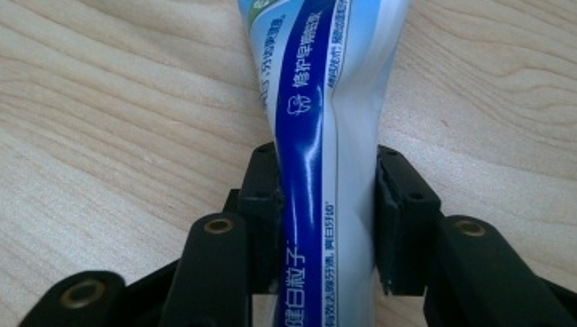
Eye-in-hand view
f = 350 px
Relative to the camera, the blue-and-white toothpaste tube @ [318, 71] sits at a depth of 8 centimetres.
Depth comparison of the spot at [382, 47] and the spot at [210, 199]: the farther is the spot at [210, 199].
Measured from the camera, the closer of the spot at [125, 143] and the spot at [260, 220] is the spot at [260, 220].
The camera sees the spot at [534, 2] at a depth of 13 centimetres.
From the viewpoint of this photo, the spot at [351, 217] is 8 centimetres away.
